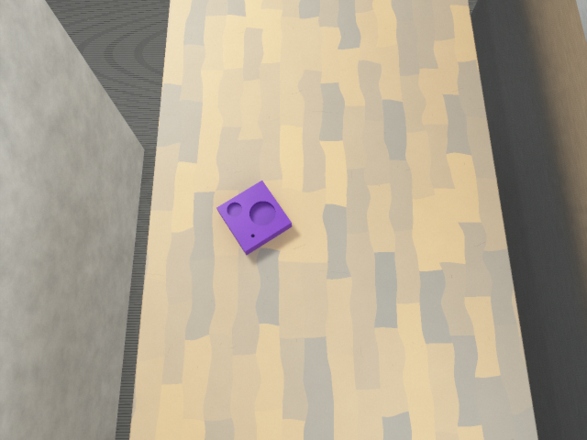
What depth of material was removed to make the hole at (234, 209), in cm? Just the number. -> 0.7
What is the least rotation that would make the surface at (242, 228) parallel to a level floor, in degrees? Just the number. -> 0
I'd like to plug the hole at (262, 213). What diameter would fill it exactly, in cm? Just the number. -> 4.6
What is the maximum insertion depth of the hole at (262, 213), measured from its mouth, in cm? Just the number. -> 1.1
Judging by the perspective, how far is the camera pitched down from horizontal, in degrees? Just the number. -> 71
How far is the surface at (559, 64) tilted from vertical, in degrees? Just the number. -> 0
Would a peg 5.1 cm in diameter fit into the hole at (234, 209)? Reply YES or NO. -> NO.
